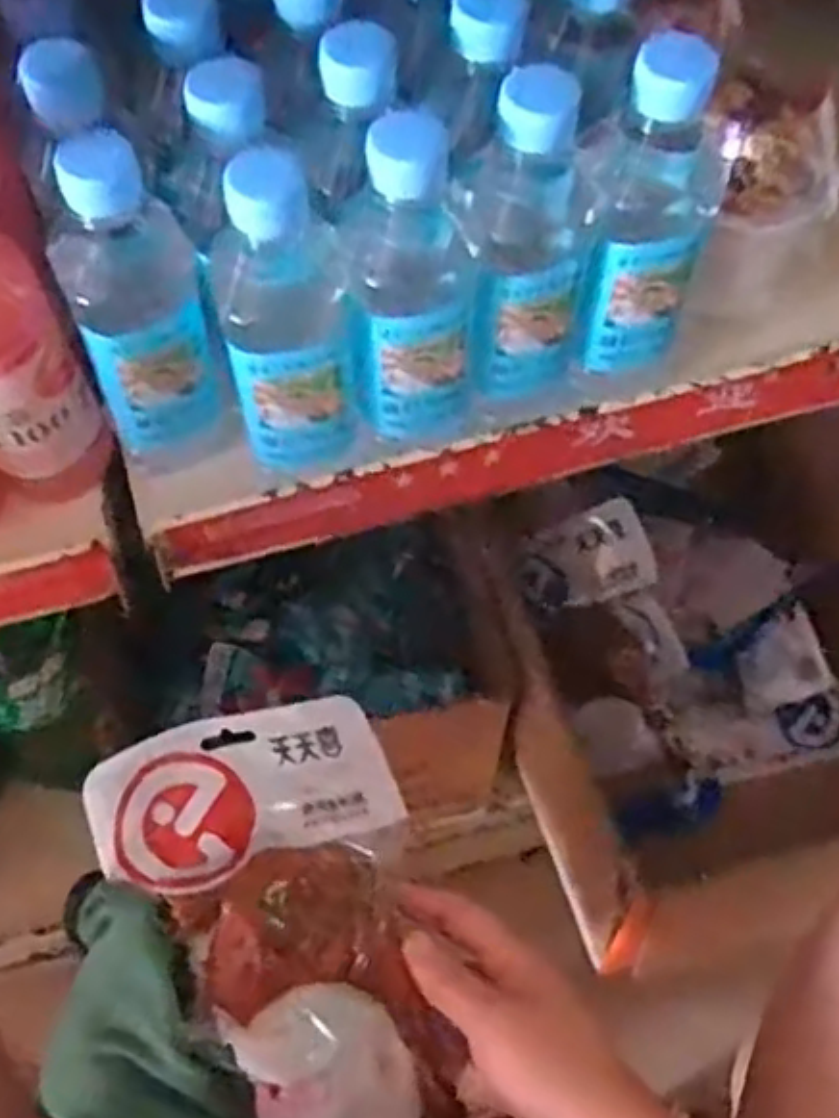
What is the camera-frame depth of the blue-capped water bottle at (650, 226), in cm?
49.2
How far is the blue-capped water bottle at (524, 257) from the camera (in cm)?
49.0
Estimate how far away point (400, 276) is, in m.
0.46
